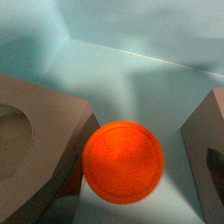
Operator: How far off is the orange cylinder located at (123, 162) from whoever took this picture?
Robot: 10.3 cm
Operator: How far must the arm move sideways so the gripper is aligned with the orange cylinder located at (123, 162)?
Robot: 0.7 cm to the left
